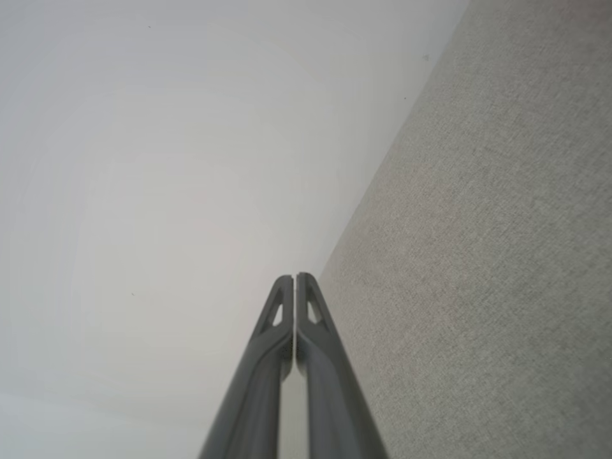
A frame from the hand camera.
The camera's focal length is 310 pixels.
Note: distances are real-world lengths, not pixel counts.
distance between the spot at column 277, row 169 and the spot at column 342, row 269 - 10 inches.
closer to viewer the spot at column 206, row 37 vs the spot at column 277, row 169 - The spot at column 206, row 37.
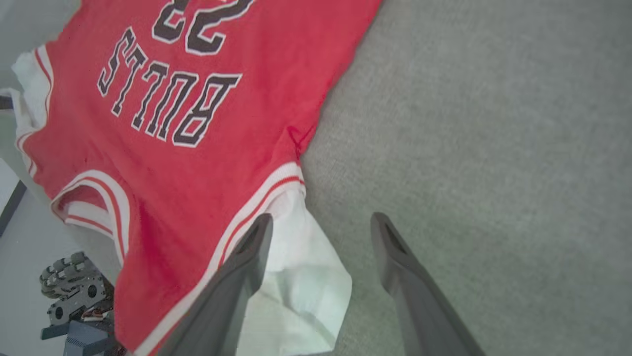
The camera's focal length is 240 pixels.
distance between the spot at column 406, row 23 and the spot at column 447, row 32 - 1 inch.
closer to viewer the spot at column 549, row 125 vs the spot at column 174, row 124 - The spot at column 549, row 125.
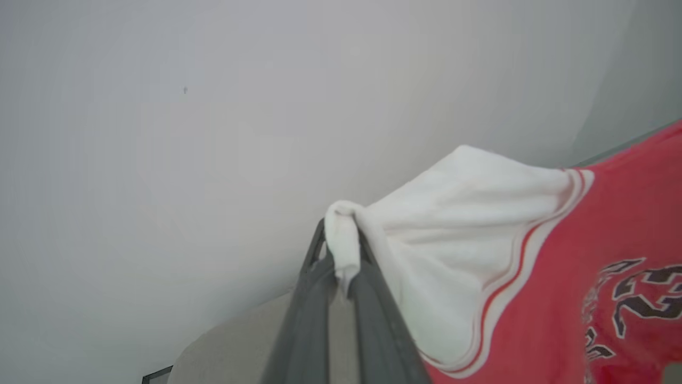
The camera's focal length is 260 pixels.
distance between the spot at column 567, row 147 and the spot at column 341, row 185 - 21 inches.
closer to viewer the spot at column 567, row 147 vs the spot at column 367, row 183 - The spot at column 367, row 183.
